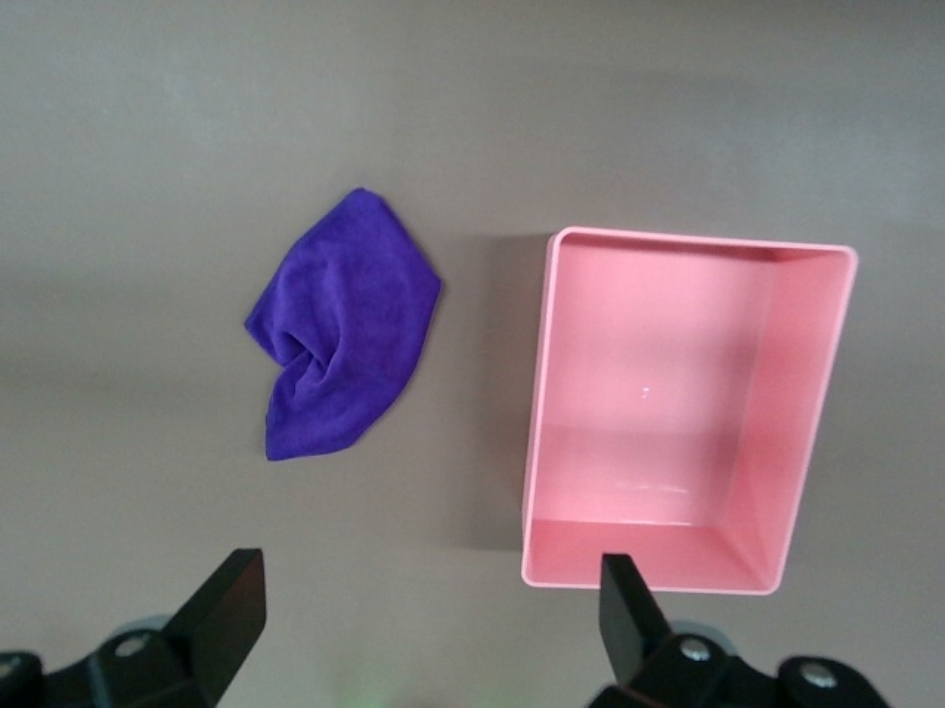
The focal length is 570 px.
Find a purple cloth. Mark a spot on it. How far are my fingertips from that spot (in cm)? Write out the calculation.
Where the fingertips would meet: pixel (438, 564), depth ≈ 16.4 cm
Purple cloth: pixel (343, 313), depth ≈ 52.7 cm
Ahead = object depth - fingertip depth = 52.7 - 16.4 = 36.3 cm
Right of the fingertips ≈ -11.2 cm
Down from the fingertips ≈ -9.9 cm
Distance = sqrt(ahead^2 + right^2 + down^2) = sqrt(36.3^2 + (-11.2)^2 + (-9.9)^2) = 39.3 cm
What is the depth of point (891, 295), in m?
0.553
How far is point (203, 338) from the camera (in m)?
0.553
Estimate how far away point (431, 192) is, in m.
0.521
